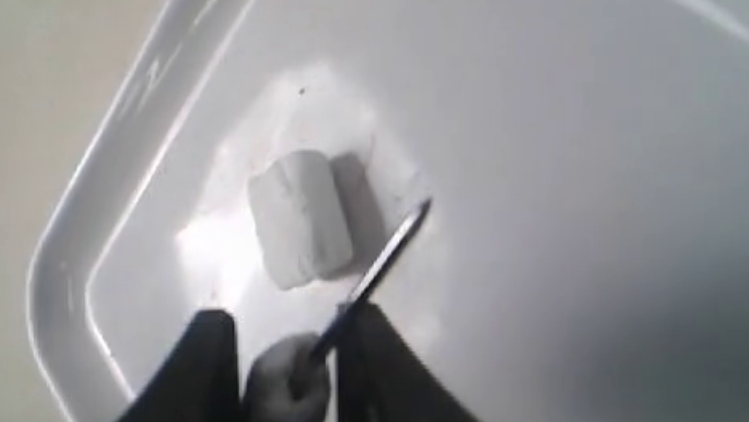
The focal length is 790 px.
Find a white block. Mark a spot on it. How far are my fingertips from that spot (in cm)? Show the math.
Where the fingertips would meet: pixel (290, 373), depth ≈ 12.0 cm
White block: pixel (294, 199), depth ≈ 17.0 cm
Forward = object depth − fingertip depth = 17.0 − 12.0 = 5.0 cm
Right of the fingertips ≈ 0.1 cm
Down from the fingertips ≈ -2.3 cm
Total distance = √(forward² + right² + down²) = √(5.0² + 0.1² + (-2.3)²) = 5.5 cm
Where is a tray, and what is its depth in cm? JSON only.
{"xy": [515, 7], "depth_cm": 15.4}
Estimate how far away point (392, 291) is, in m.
0.171
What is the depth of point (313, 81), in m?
0.185
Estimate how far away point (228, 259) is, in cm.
20.2
